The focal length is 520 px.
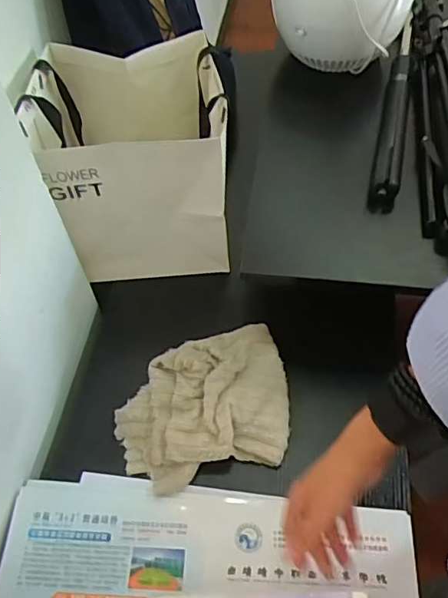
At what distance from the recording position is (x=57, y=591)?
1.700ft

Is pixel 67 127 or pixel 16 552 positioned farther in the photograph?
pixel 67 127

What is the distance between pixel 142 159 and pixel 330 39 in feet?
1.094

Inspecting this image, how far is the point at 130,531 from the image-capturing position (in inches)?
21.58

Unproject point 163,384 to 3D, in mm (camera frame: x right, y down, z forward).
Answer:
(-72, 102, 620)

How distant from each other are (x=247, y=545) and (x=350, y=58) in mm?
652

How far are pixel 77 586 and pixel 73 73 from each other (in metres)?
0.629

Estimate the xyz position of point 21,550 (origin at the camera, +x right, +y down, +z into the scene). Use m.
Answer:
(-0.207, 0.257, 0.537)

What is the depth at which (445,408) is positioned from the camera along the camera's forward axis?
36.5 centimetres

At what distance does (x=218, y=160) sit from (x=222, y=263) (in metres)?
0.177

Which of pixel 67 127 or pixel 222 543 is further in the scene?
pixel 67 127

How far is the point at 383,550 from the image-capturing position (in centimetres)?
53.2

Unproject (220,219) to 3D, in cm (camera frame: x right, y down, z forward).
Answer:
(-0.4, -10.2, 67.1)

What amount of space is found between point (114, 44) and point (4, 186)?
4.272 feet

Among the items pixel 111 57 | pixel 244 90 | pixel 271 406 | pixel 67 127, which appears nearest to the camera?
pixel 271 406

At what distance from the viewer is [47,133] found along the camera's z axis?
662 mm

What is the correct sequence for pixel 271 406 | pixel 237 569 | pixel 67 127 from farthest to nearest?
pixel 67 127 > pixel 271 406 > pixel 237 569

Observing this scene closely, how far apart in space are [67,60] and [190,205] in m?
0.275

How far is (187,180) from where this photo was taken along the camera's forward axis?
2.016 ft

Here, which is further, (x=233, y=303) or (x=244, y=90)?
(x=244, y=90)

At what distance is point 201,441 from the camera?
1.889 feet

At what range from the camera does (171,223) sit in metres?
0.670

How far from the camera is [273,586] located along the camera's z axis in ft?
1.689
